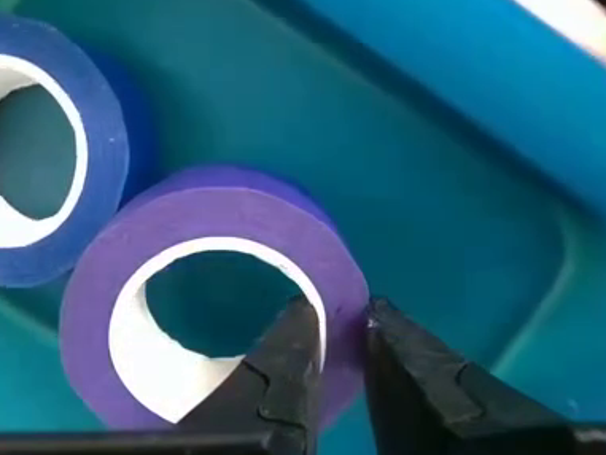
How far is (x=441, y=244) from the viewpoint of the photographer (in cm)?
14.0

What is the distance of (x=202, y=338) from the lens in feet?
0.46

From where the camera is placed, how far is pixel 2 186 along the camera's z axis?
13.5cm

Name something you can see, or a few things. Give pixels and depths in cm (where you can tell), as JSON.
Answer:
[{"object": "purple tape roll", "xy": [205, 260]}, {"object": "dark blue roll", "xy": [2, 147], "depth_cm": 13.3}]

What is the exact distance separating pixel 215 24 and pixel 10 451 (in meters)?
0.12

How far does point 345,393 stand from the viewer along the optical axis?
101 mm

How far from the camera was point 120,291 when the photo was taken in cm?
9.7

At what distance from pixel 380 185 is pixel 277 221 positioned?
0.05 metres

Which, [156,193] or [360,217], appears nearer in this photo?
[156,193]

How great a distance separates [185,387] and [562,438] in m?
0.09

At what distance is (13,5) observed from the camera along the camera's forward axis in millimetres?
129

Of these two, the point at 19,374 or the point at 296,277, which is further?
the point at 19,374

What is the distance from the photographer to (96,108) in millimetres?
107

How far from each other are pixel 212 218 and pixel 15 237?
0.05 m

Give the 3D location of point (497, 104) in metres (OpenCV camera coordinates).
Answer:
(0.043, -0.027, 0.114)

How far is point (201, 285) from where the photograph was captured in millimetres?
138

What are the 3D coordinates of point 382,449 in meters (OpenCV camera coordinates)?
(0.013, 0.038, 0.088)

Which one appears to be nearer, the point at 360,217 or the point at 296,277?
the point at 296,277
